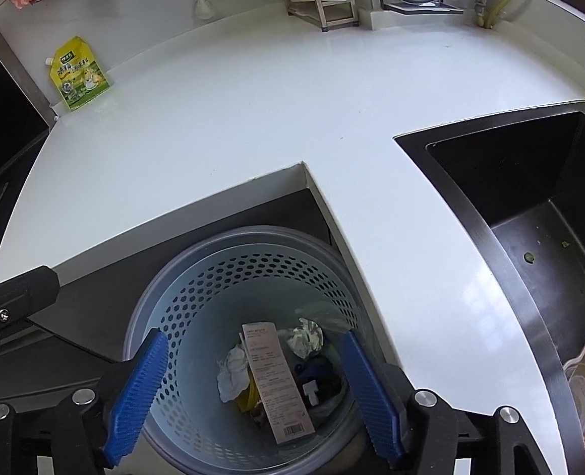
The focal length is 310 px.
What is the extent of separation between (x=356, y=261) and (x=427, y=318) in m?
0.065

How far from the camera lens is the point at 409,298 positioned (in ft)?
0.643

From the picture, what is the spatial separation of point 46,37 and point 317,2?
0.641m

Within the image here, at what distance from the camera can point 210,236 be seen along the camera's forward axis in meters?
0.341

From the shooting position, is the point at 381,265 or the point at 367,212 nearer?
the point at 381,265

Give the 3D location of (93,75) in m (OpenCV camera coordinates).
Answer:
(-0.473, -0.418, 0.573)

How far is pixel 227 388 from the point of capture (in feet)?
1.418

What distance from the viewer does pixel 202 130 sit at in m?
0.361

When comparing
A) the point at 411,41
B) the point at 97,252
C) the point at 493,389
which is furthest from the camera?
the point at 411,41

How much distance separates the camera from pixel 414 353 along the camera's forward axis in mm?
174

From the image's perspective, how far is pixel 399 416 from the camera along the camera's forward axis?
0.070 meters

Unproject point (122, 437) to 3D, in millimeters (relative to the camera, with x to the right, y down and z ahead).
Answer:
(-45, 54, 61)

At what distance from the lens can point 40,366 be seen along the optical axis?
50.0 centimetres

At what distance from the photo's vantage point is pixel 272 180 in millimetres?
297

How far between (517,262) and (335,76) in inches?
15.17

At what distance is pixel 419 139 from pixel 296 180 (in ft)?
0.438

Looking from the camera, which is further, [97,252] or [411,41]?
[411,41]

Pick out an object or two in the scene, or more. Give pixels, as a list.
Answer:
- black sink (556,232)
